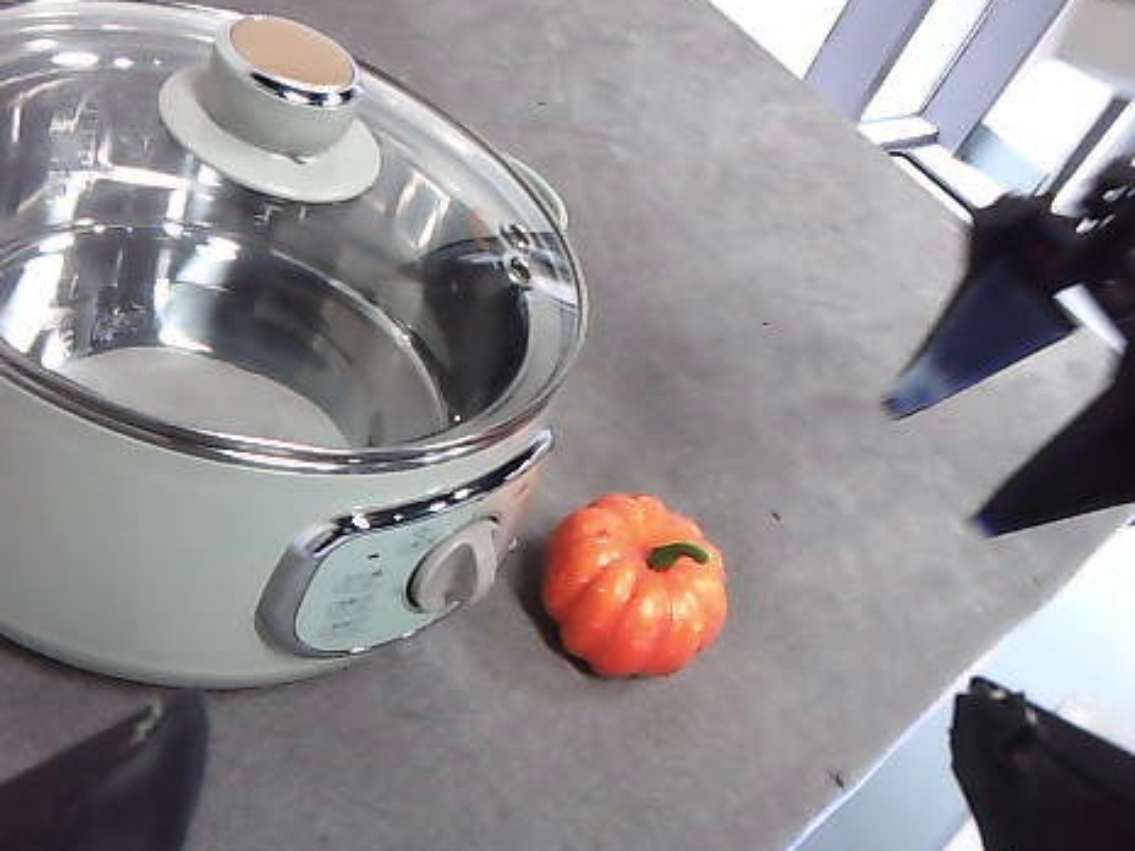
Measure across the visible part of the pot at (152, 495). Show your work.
True size: about 22.2 cm
Edge pixels: (44, 656), (297, 22)
Size in pixels = sqrt((297 - 44)^2 + (656 - 22)^2) = 683 px
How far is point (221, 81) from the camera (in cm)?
34.2
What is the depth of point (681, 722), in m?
0.485
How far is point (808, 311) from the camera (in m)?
0.781
